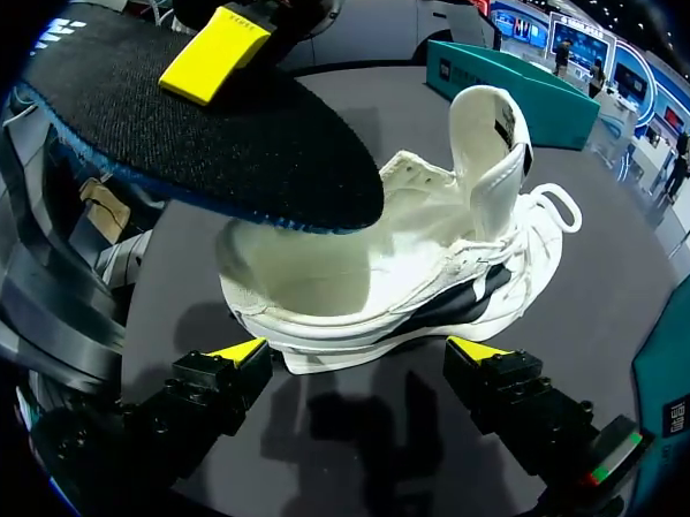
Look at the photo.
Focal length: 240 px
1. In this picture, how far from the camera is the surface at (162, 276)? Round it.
Approximately 10 inches.
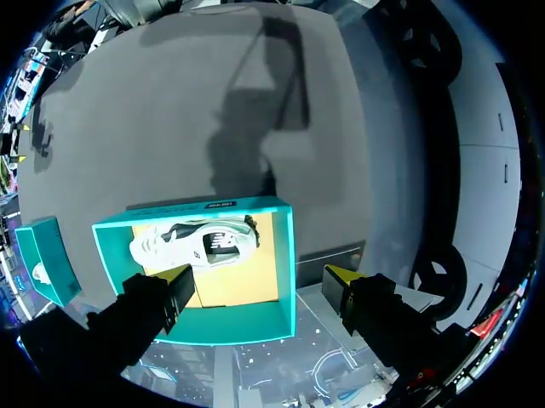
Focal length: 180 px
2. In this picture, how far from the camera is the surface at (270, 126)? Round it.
Approximately 15 inches.
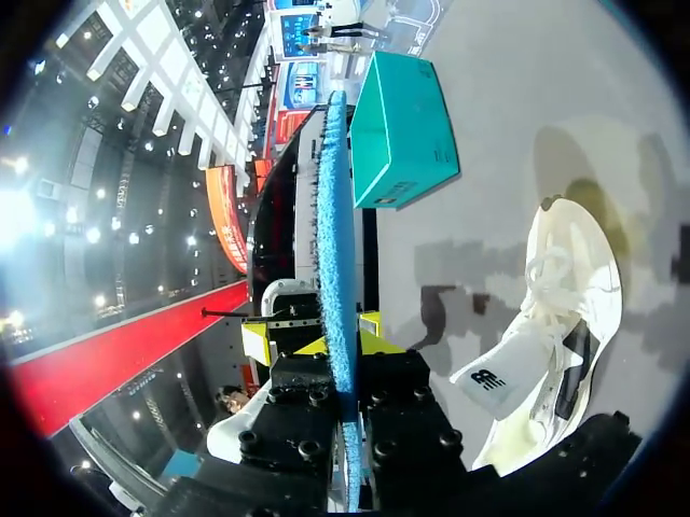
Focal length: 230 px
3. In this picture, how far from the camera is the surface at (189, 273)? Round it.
Approximately 210 inches.
